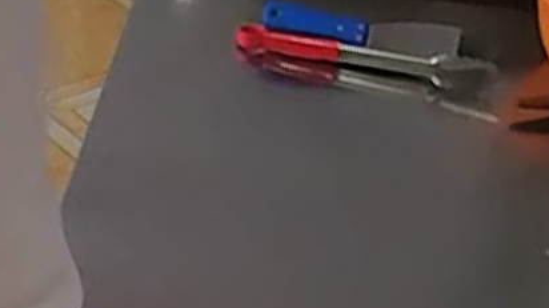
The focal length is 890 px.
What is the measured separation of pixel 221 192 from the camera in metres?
1.384

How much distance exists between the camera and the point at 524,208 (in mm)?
997

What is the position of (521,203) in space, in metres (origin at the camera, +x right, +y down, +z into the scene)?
(0.280, 0.056, 0.994)

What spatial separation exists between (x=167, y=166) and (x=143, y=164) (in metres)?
0.045

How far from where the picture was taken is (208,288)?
4.718 feet

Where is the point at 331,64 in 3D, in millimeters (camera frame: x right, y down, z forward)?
(63, -99, 986)

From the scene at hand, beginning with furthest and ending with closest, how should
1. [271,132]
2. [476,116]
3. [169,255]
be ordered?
1. [169,255]
2. [271,132]
3. [476,116]

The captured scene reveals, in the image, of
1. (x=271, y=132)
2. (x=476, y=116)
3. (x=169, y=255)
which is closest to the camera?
(x=476, y=116)

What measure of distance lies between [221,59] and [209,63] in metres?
0.022

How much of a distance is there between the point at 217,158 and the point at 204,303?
0.810ft

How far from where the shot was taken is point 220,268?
1.416m

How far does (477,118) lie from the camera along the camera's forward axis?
96.9cm

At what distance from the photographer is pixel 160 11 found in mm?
1380

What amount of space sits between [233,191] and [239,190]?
0.012 meters

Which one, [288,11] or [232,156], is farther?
[232,156]

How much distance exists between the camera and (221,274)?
55.94 inches

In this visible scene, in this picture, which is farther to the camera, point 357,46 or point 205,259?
point 205,259

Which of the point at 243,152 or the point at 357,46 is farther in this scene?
the point at 243,152

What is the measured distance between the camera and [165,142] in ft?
4.658

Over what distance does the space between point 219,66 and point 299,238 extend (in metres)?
0.286

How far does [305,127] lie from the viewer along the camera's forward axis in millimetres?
1245

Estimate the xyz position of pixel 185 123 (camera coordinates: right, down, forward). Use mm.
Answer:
(-138, -48, 1402)

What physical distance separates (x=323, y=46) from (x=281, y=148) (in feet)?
1.076
